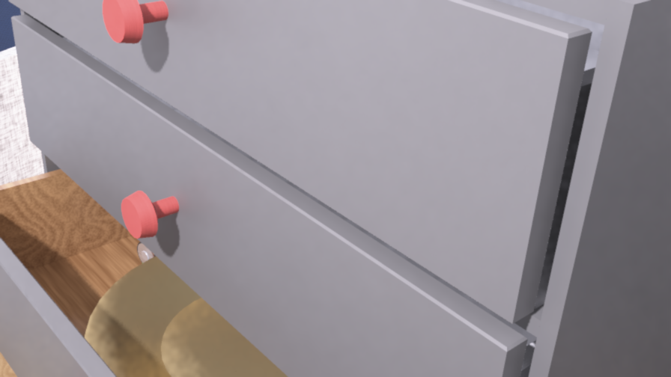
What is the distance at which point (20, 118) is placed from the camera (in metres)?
0.947

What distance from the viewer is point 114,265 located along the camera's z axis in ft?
2.276

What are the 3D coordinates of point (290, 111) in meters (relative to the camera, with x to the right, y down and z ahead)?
(-0.020, -0.034, 0.344)

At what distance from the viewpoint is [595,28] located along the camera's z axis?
1.790ft

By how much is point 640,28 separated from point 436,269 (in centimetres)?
11.6

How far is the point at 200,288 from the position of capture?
468 mm

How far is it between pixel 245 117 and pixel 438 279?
7.37 inches

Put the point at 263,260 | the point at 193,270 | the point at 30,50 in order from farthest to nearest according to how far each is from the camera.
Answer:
the point at 30,50
the point at 193,270
the point at 263,260

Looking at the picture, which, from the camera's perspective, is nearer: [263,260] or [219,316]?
[263,260]

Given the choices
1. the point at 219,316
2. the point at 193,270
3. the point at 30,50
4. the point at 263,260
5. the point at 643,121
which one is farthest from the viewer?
the point at 219,316

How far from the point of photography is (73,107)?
546mm

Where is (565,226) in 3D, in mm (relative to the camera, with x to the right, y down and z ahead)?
(76, 13, 260)

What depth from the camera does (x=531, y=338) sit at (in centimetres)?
45.0

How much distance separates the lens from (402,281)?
1.039ft

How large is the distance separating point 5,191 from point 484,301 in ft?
1.576

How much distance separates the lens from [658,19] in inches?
9.15

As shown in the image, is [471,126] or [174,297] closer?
[471,126]

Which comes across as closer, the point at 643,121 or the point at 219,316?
the point at 643,121

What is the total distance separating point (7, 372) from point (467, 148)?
585 millimetres

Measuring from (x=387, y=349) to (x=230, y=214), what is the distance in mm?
122

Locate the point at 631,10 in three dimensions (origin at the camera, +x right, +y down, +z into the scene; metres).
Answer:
(0.083, -0.050, 0.221)

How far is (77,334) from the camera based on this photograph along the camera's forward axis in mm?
453

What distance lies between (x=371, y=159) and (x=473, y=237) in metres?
0.055
